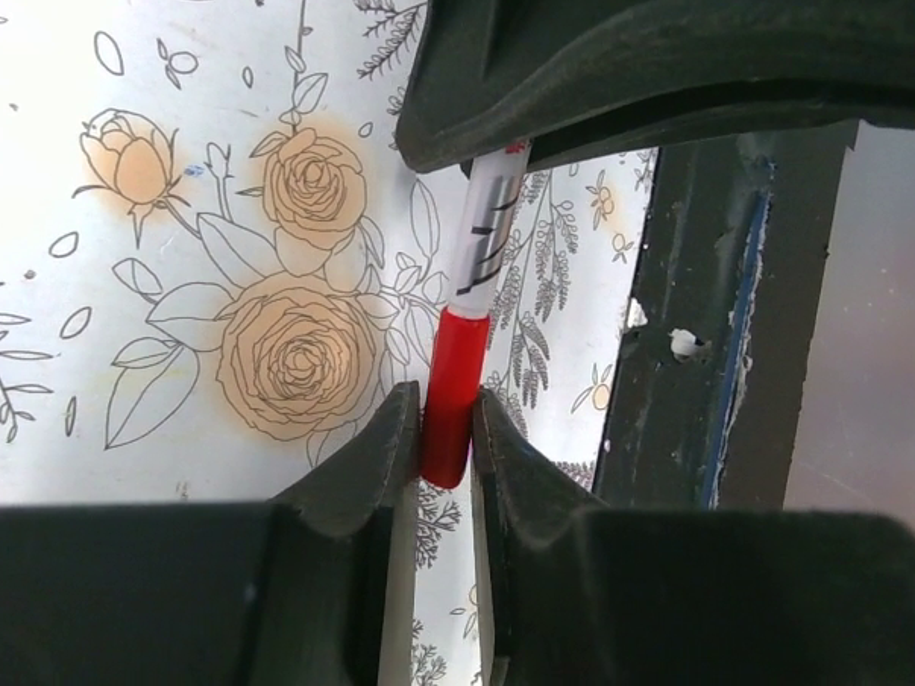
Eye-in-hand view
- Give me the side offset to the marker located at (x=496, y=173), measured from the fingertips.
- 0.010 m to the right
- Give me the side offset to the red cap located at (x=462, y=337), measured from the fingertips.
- 0.003 m to the right
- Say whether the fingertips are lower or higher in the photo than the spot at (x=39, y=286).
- lower
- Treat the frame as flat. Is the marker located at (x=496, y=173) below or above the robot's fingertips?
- above
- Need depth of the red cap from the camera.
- 0.124 m
